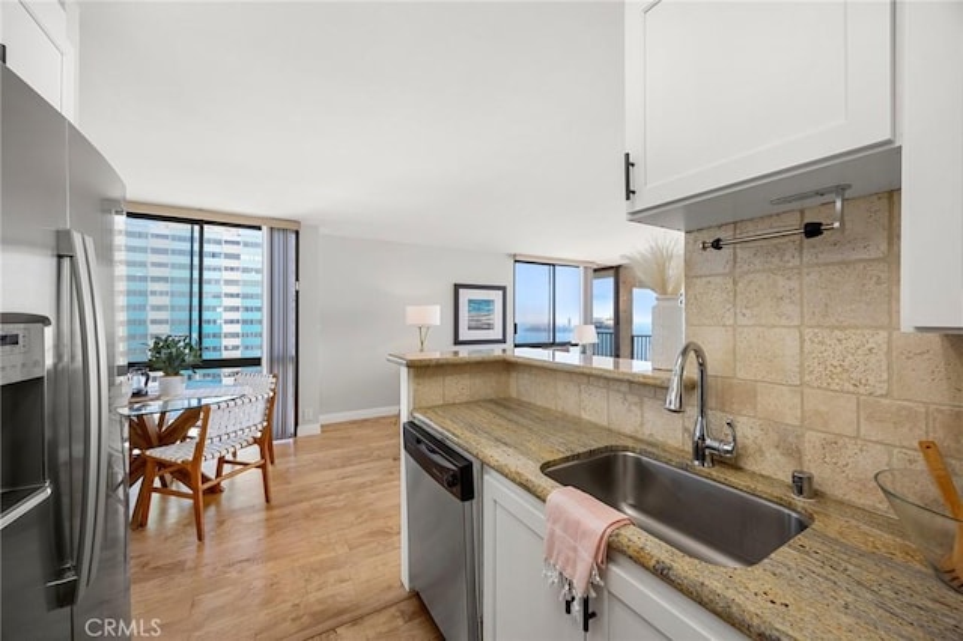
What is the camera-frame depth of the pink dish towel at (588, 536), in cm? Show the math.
Edge pixels: (576, 488), (576, 600)
Real size across the view: about 25.5 cm
Apparent size = 600 - 488 = 112 px
Focal length: about 390 px
Distance from the camera = focal length * real size / apparent size = 390 * 25.5 / 112 = 88.8 cm
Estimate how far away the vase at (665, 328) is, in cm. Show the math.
Edge pixels: (669, 296), (667, 371)
Real size across the view: about 27.5 cm
Apparent size = sqrt((669 - 667)^2 + (371 - 296)^2) = 75 px
Distance from the camera = focal length * real size / apparent size = 390 * 27.5 / 75 = 143.0 cm
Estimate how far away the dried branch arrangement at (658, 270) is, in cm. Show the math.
Edge pixels: (663, 236), (663, 297)
Real size across the view: about 22.6 cm
Apparent size = 297 - 236 = 61 px
Distance from the camera = focal length * real size / apparent size = 390 * 22.6 / 61 = 144.5 cm
